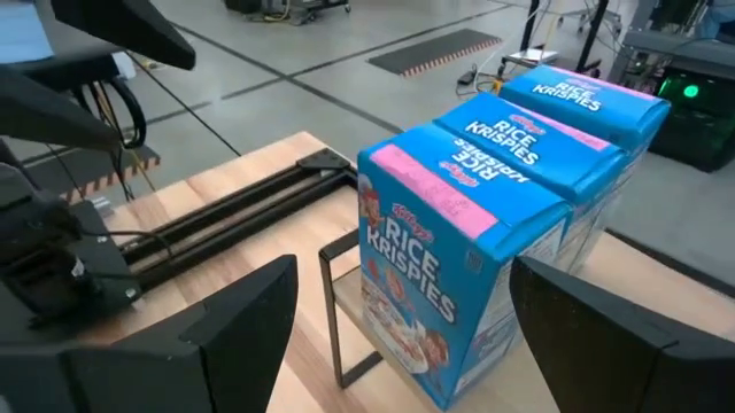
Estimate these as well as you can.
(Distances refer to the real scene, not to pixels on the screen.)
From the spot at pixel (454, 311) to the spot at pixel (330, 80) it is 307.4cm.
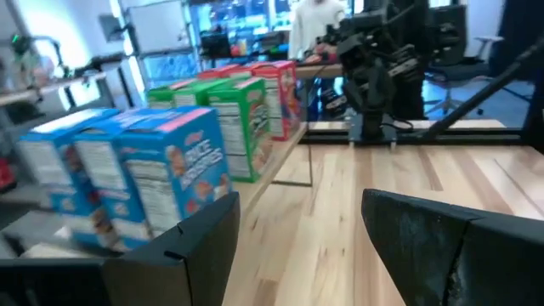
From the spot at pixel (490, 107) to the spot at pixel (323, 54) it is 217.8cm.
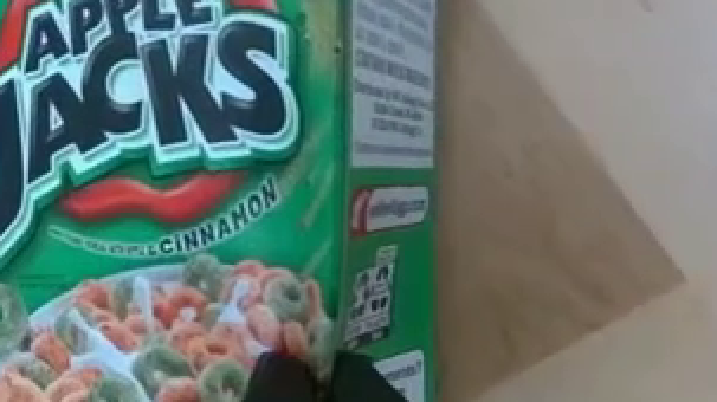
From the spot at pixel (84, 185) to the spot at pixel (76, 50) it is 2.0cm.
